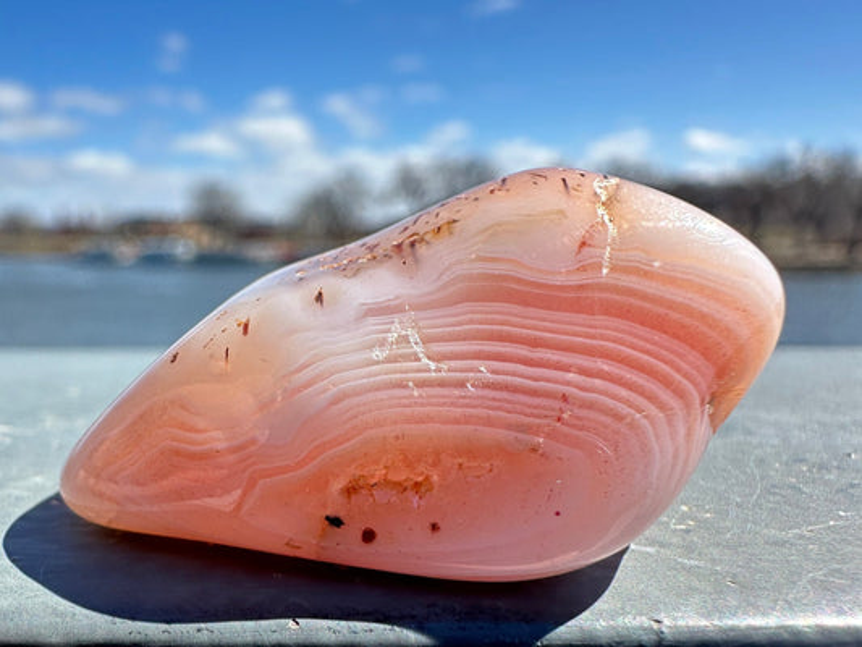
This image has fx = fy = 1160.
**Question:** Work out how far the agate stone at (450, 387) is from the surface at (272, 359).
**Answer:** 14 millimetres

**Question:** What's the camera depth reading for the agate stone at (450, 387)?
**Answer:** 83 millimetres

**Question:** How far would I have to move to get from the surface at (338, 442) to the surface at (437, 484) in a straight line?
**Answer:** 8 millimetres

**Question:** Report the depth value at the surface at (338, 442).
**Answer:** 84 millimetres

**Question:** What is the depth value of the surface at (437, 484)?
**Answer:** 83 millimetres

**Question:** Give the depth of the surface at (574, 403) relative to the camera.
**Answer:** 82 millimetres

